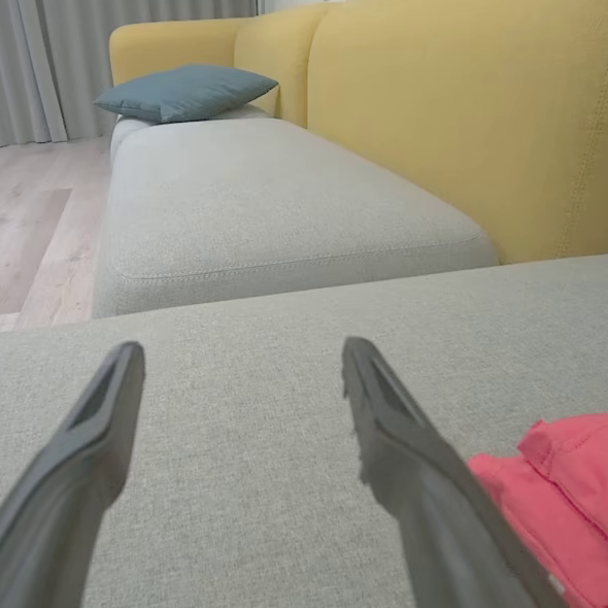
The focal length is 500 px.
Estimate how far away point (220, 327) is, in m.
0.423
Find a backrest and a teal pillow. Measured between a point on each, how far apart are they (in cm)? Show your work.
Backrest: pixel (558, 87), depth ~ 61.5 cm
Teal pillow: pixel (182, 95), depth ~ 160.3 cm
Difference in the image plane ~ 71.2 cm
Depth difference = 160.3 - 61.5 = 98.8 cm
Straight-line distance = sqrt(difference in the image plane**2 + depth difference**2) = sqrt(71.2**2 + 98.8**2) = 121.8 cm
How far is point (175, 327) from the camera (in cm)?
43.2
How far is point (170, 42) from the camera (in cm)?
259.7
